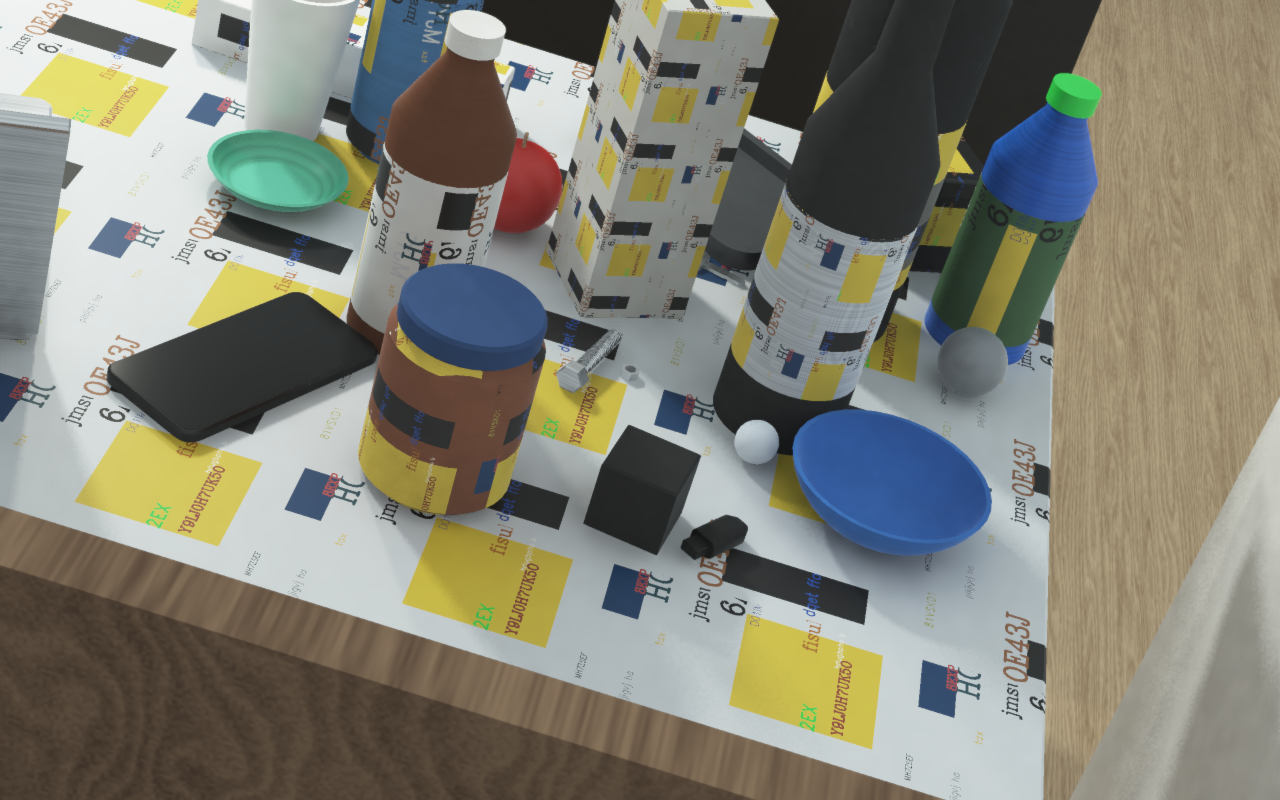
Query: The bowl at [889, 482] — depth?
Options: 8.3 ft | 4.2 ft
Result: 4.2 ft
Query: The plug at [715, 537] — depth?
Options: 11.8 ft | 6.8 ft | 3.9 ft | 2.2 ft
Result: 3.9 ft
Query: The bottle at [437, 172] — depth?
Options: 3.9 ft | 7.2 ft | 13.2 ft | 24.1 ft
Result: 3.9 ft
Query: Point [515, 65] — depth?
Options: 7.8 ft | 5.2 ft
Result: 5.2 ft
Query: Point [1250, 619] — depth?
Options: 3.1 ft | 5.2 ft
Result: 5.2 ft
